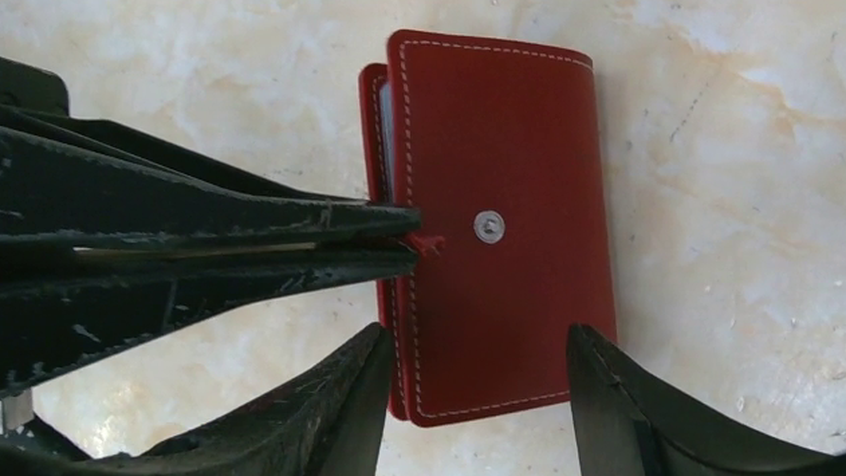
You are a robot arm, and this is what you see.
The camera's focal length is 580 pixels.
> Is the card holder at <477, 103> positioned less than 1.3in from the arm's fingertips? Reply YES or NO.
NO
